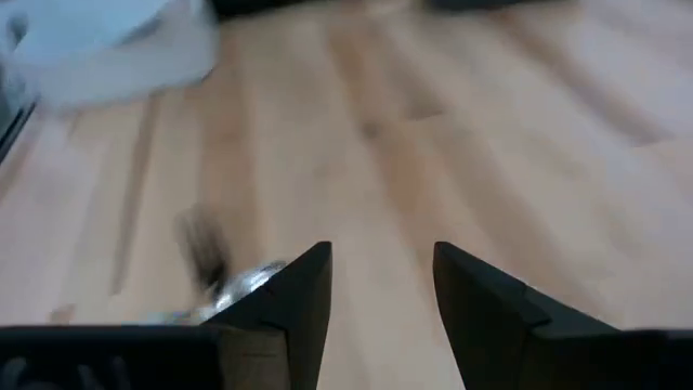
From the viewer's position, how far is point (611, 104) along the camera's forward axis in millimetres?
291

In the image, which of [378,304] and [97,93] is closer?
[378,304]

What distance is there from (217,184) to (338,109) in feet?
0.42

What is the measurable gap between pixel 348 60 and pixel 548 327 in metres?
0.37

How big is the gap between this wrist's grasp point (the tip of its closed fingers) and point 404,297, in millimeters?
104

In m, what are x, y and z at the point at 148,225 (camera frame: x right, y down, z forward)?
(-0.153, 0.023, 0.263)

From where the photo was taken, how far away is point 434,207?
243 millimetres

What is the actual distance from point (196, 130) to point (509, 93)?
0.29 m

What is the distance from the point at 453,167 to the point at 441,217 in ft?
0.16

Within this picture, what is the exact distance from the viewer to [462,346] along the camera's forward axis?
89mm

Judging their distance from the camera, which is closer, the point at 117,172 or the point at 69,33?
the point at 117,172

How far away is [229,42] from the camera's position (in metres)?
0.46

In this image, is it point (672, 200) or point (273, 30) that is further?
point (273, 30)

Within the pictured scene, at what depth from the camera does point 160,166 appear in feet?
1.01

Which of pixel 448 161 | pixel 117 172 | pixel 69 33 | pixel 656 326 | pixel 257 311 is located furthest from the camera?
pixel 69 33

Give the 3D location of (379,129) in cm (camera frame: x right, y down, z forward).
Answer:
(2.3, -5.7, 30.5)

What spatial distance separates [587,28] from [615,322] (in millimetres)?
334

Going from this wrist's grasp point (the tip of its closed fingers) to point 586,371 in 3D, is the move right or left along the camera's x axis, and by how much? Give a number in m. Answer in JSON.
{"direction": "right", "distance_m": 0.022}

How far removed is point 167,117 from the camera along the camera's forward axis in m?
0.36

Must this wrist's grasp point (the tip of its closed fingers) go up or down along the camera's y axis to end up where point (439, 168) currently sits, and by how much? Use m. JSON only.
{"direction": "up", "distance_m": 0.039}

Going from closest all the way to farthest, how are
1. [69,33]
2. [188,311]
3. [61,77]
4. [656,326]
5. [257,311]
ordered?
[257,311] < [656,326] < [188,311] < [61,77] < [69,33]

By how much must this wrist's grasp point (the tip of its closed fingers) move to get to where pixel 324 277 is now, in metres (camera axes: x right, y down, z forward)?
(-0.018, 0.003, -0.015)

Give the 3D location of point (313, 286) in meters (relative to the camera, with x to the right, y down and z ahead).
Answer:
(-0.009, 0.021, 0.081)

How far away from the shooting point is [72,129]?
1.200ft

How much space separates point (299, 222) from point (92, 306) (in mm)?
141

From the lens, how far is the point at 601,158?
25.4 cm

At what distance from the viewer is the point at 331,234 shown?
23.8 cm
